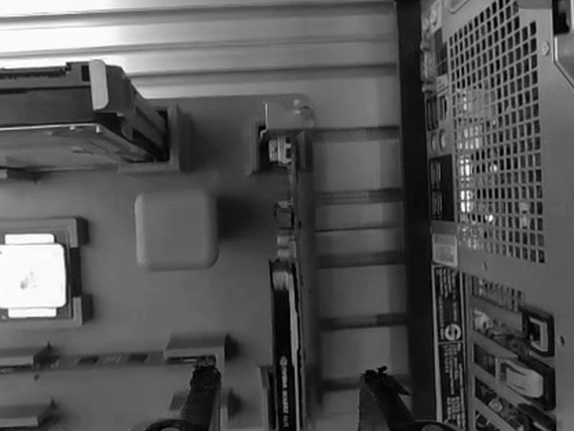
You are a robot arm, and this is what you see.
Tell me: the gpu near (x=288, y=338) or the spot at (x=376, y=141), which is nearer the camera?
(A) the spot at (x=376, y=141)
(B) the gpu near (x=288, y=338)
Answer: (B) the gpu near (x=288, y=338)
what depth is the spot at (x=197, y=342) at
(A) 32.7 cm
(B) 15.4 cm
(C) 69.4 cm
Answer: (A) 32.7 cm
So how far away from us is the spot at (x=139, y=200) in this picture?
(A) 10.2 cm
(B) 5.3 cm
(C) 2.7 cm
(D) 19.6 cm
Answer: (D) 19.6 cm
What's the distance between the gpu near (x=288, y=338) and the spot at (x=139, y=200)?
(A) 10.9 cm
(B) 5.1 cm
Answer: (A) 10.9 cm
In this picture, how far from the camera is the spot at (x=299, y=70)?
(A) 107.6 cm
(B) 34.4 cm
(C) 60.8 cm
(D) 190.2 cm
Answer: (B) 34.4 cm
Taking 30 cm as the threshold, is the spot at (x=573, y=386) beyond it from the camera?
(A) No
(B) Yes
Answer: (A) No
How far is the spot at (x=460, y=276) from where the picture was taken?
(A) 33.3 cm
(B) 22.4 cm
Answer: (A) 33.3 cm
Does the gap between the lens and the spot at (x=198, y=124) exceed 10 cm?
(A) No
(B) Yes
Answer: (B) Yes
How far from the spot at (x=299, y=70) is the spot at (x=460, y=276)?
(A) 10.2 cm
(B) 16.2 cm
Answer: (B) 16.2 cm
